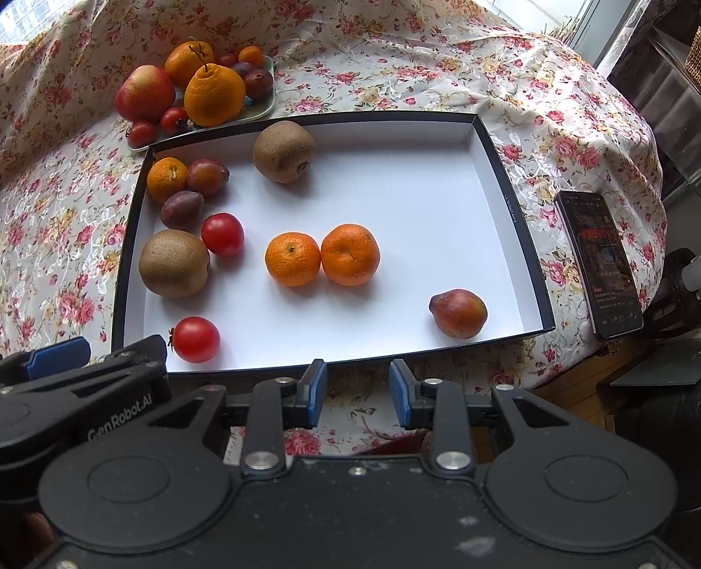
Estimate how far from the lens the phone at (598, 262) is. Answer: ~26.8 centimeters.
What distance separates the small red pear at (458, 313) from the phone at (598, 262)? Answer: ~18.6 centimeters.
How far is pixel (613, 345) away from pixel (133, 109)? Answer: ~58.2 centimeters.
Who's farther from the camera here, pixel (613, 345) or the small red pear at (458, 313)? Answer: Pixel (613, 345).
Depth to pixel (133, 257), please. Answer: ~22.3 centimeters.
Please report the distance between the lens and pixel (133, 109). Answer: ~25.9 centimeters.
Checking: how far is pixel (562, 357) from my camera right now? Answer: ~25.7 centimeters.
What's the front-to-back distance from pixel (376, 559) to pixel (351, 403), relative to the camera? Answer: ~19.3 centimeters.
